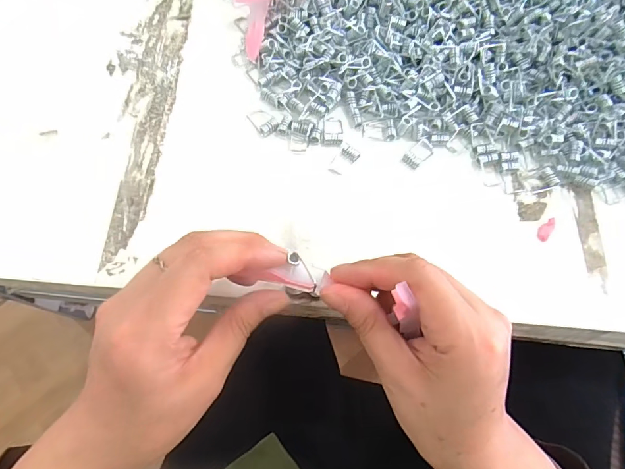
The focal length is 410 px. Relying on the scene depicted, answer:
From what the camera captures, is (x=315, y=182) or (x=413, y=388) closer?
(x=413, y=388)

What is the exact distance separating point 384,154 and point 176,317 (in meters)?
0.183

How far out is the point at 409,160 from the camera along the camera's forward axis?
0.920 feet

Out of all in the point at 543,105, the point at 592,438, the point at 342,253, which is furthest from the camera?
the point at 592,438

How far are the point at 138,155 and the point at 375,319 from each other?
0.196 meters

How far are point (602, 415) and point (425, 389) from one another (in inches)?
9.67

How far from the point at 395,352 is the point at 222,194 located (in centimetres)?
15.3

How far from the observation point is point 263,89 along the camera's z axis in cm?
29.8

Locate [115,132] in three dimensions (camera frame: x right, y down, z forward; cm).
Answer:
(-13.8, -7.1, 28.6)

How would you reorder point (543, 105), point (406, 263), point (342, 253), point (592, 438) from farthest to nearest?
point (592, 438) → point (543, 105) → point (342, 253) → point (406, 263)

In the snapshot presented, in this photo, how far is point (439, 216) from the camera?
27.4 centimetres

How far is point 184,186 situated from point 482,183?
0.204 meters

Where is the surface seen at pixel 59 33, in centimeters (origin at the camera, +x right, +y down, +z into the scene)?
(-19.6, -15.6, 31.7)

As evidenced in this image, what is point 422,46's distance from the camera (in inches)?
11.73

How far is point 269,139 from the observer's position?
0.289 m

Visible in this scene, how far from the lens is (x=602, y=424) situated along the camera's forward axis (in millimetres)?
327

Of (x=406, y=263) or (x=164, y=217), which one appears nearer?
(x=406, y=263)

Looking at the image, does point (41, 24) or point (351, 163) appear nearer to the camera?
point (351, 163)

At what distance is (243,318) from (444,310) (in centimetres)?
9.6

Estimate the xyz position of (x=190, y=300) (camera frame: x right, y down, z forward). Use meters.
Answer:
(-0.052, 0.028, 0.172)

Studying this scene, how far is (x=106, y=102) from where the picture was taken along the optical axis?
29.4cm

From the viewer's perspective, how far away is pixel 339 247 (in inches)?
10.25

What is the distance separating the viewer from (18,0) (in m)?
0.327
